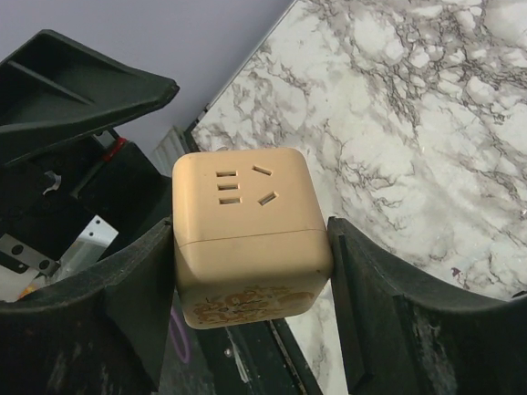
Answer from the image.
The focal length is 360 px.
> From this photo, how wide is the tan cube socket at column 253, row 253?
2.1 inches
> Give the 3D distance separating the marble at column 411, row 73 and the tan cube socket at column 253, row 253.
16.7 inches
